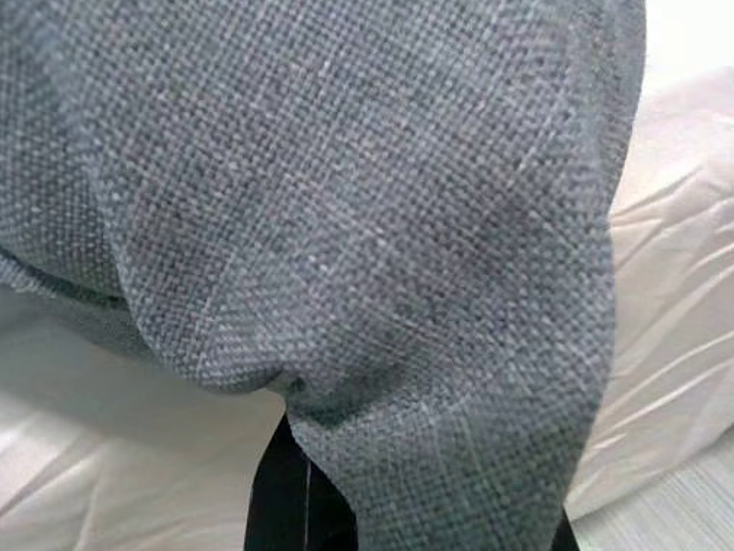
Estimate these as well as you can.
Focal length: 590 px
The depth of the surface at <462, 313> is six centimetres.
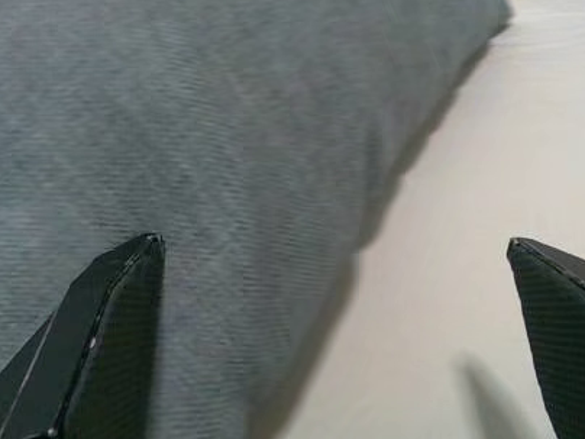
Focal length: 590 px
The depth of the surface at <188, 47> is twelve centimetres.
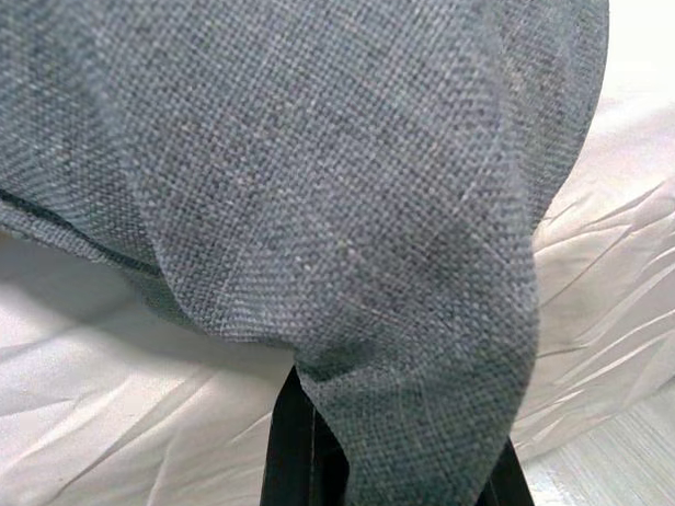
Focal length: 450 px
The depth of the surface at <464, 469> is six centimetres.
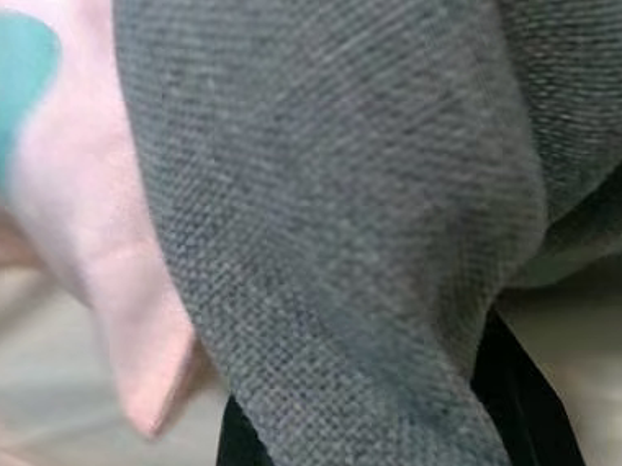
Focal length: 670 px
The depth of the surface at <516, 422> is seven centimetres.
